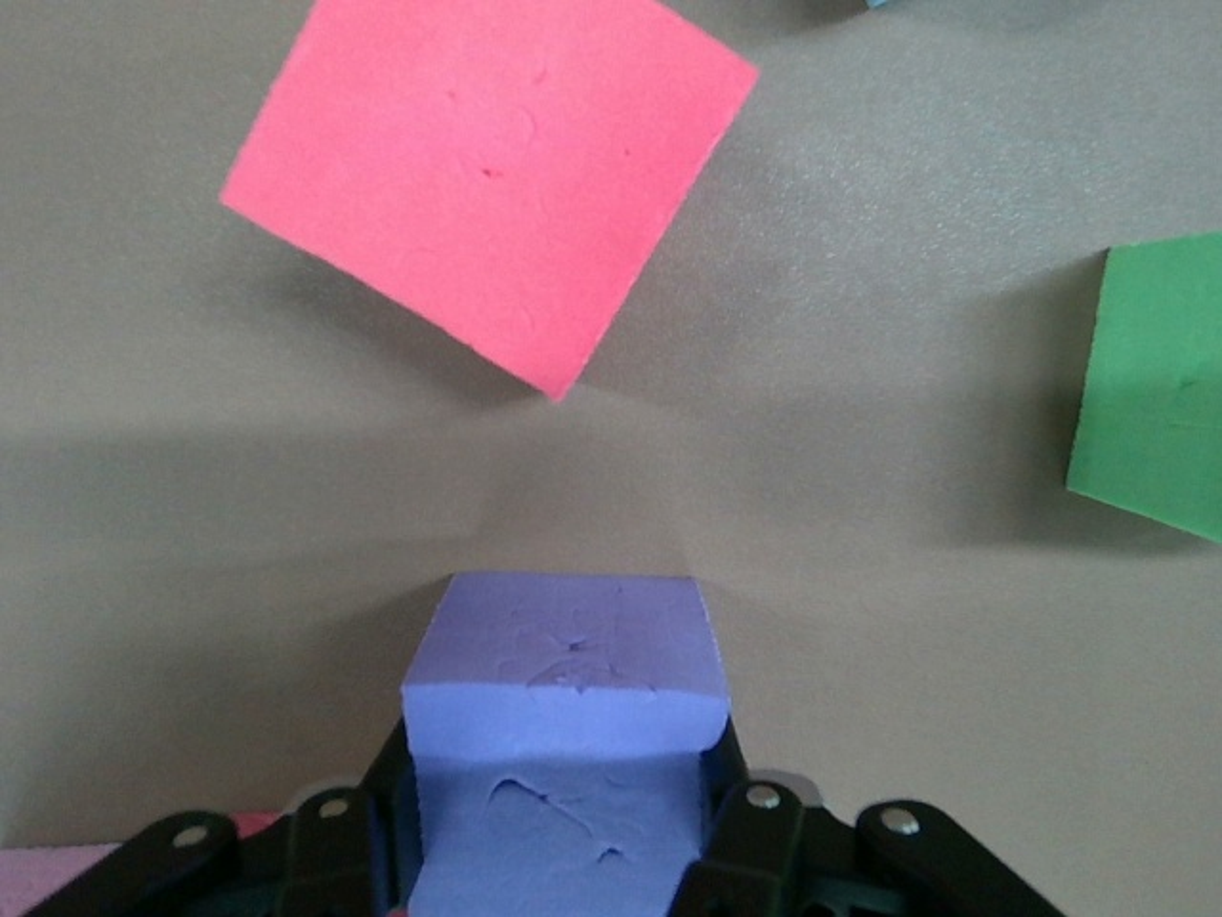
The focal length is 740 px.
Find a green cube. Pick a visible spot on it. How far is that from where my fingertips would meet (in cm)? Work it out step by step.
Where the fingertips would meet: at (566, 730), depth ≈ 16.4 cm
Green cube: at (1156, 392), depth ≈ 15.5 cm
Forward = object depth - fingertip depth = 15.5 - 16.4 = -0.9 cm
Right of the fingertips ≈ 12.5 cm
Down from the fingertips ≈ -7.4 cm
Distance = √(forward² + right² + down²) = √((-0.9)² + 12.5² + (-7.4)²) = 14.6 cm
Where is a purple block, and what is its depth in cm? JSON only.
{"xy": [564, 726], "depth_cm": 12.8}
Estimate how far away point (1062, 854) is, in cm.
20.3
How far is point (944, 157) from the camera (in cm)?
17.0
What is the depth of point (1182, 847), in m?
0.203
